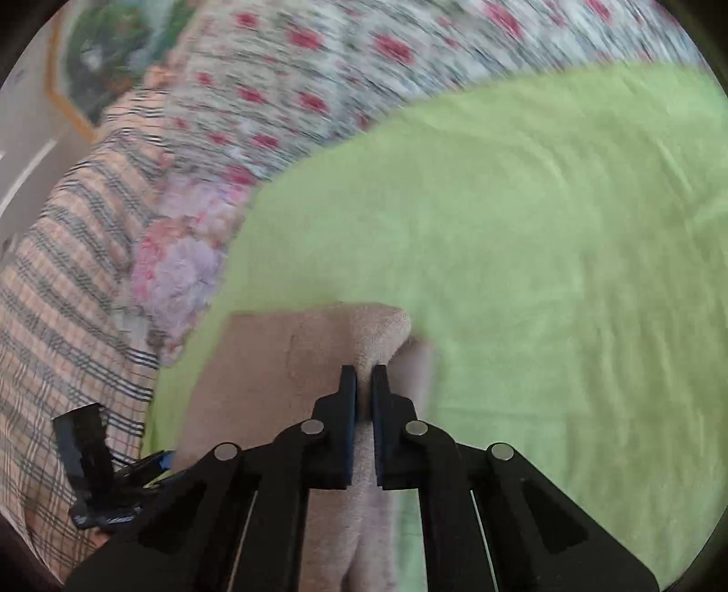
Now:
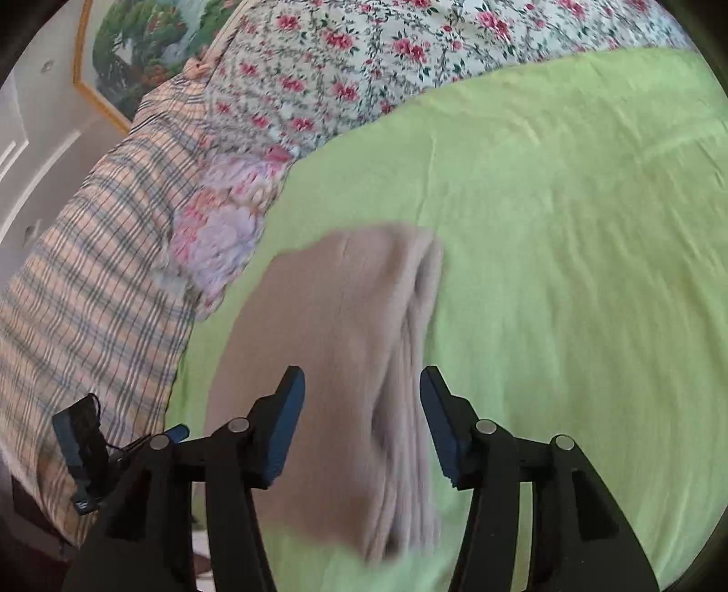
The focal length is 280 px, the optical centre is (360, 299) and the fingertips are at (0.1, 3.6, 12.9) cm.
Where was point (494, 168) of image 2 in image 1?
[504, 213]
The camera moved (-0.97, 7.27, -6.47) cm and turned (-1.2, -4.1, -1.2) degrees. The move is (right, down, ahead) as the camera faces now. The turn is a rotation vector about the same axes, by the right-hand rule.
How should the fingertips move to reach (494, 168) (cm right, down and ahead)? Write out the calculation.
In image 1: (504, 213)
Lens distortion: too large to triangulate
Estimated depth ≈ 25.6 cm
Right of the camera ≈ 14.6 cm
Down from the camera ≈ -14.3 cm
From the fingertips = (right, down, depth) - fingertips = (14.6, -14.3, 25.6) - (0.1, 3.6, 12.9) = (14.5, -17.9, 12.7) cm
Is that point where the fingertips would close? no
